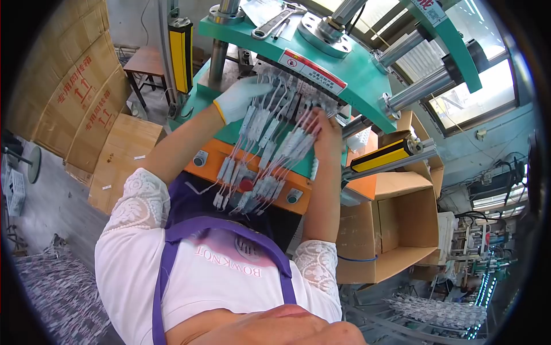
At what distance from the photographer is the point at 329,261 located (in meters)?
0.338

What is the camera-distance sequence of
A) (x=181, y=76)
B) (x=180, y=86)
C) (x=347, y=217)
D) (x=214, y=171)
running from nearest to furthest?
(x=181, y=76)
(x=180, y=86)
(x=214, y=171)
(x=347, y=217)

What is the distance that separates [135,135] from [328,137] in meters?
0.941

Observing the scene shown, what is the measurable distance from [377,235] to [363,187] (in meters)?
0.745

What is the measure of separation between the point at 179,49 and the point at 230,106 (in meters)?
0.158

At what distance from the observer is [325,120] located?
383 mm

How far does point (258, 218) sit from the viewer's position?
66.7 cm

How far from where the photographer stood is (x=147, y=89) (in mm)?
1089

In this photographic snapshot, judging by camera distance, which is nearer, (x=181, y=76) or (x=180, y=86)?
(x=181, y=76)

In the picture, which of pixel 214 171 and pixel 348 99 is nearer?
pixel 348 99

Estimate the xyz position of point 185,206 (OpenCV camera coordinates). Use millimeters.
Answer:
(-301, 109, 561)

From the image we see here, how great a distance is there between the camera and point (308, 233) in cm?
42.3

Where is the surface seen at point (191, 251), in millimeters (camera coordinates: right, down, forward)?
(-114, 108, 217)

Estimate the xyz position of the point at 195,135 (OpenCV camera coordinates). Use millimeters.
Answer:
(-164, -85, 350)

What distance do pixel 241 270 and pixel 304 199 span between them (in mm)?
352

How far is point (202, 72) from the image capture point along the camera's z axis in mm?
477

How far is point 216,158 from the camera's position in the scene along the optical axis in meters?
0.466

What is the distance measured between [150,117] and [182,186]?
0.967 metres

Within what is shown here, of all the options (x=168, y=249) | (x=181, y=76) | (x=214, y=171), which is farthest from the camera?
(x=214, y=171)

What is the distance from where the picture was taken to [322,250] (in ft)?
1.194

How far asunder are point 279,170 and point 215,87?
12.09 inches

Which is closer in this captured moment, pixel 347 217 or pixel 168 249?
pixel 168 249

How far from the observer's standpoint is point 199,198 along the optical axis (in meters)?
0.591
